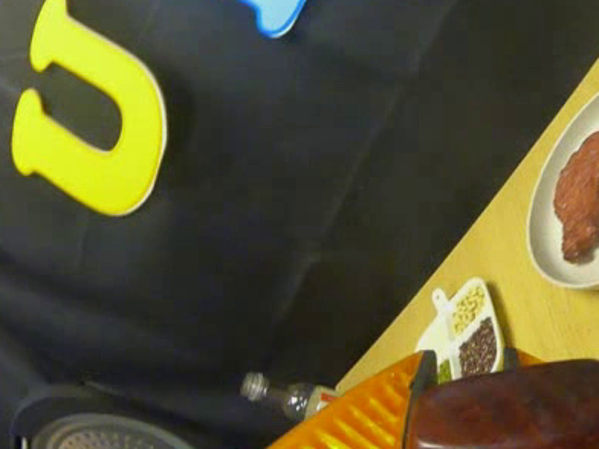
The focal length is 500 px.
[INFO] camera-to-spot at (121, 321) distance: 0.894 m.
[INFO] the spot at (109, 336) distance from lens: 0.914 m.
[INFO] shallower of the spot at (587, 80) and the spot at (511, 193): The spot at (587, 80).
